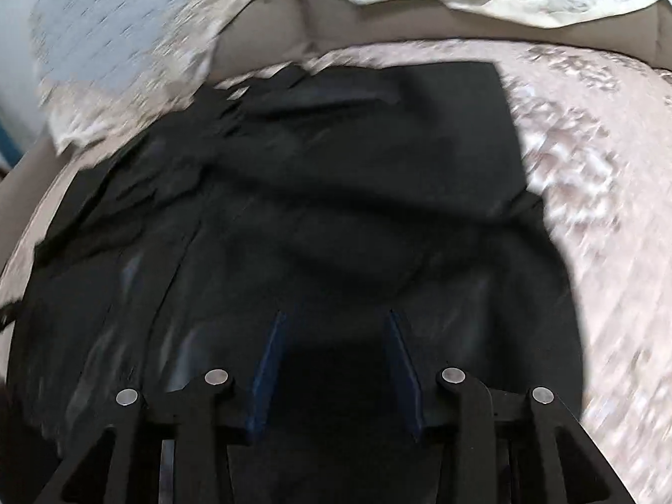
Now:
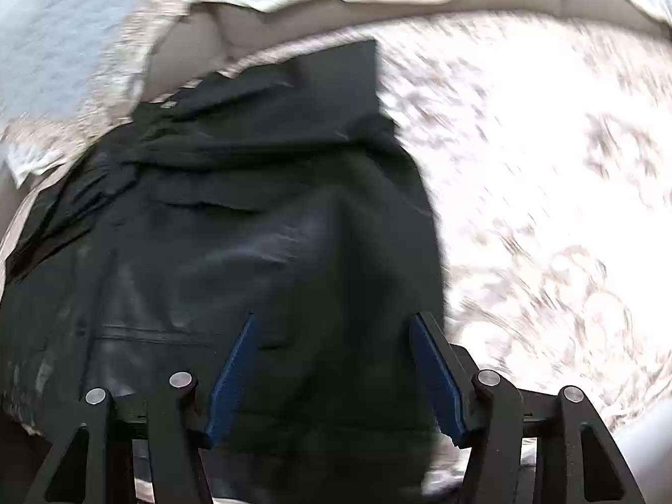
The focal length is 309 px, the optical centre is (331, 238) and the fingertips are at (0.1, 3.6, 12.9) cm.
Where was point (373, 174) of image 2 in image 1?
[527, 271]
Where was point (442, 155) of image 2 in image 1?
[579, 242]
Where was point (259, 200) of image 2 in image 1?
[372, 264]
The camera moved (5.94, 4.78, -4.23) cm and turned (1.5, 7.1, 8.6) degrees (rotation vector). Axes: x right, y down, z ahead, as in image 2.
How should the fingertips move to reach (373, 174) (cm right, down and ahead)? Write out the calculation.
In image 1: (527, 271)
Lens distortion: too large to triangulate
Estimated depth ≈ 18.7 cm
Right of the camera = (x - centre x) · depth / focal length = (373 - 331) · 18.7 / 309 = 2.5 cm
Down from the camera = (y - centre y) · depth / focal length = (174 - 238) · 18.7 / 309 = -3.9 cm
Offset = (right, down, depth) - fingertips = (2.5, -3.9, 18.7) - (0.1, 3.6, 12.9) = (2.4, -7.5, 5.8) cm
Would the fingertips close on that exact spot? no
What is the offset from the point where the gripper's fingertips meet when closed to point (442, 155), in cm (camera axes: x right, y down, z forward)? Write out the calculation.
In image 1: (579, 242)
Lens distortion: too large to triangulate
Estimated depth ≈ 21.7 cm
Right of the camera ≈ 8.4 cm
Down from the camera ≈ -6.3 cm
Offset = (right, down, depth) - fingertips = (8.4, -6.3, 21.7) - (0.1, 3.6, 12.9) = (8.3, -9.9, 8.8) cm
Would the fingertips close on that exact spot? no
